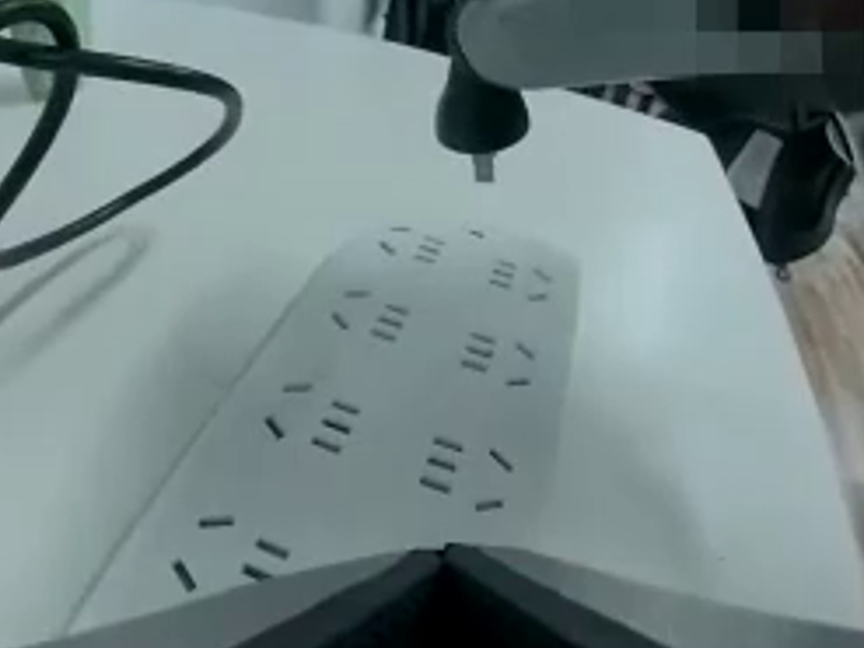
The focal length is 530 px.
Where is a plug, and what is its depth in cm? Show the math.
Location: (473, 99)
Opposite edges: (440, 96), (525, 128)
Size in pixels = √((525 - 440)² + (128 - 96)²) = 91 px
Real size ≈ 2.4 cm
Depth = focal length · real size / size in pixels = 530 · 2.4 / 91 = 14.0 cm
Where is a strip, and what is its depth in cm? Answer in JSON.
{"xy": [376, 394], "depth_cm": 14.4}
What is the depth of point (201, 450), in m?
0.120
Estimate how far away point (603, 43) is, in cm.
10.4
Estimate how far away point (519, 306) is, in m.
0.184
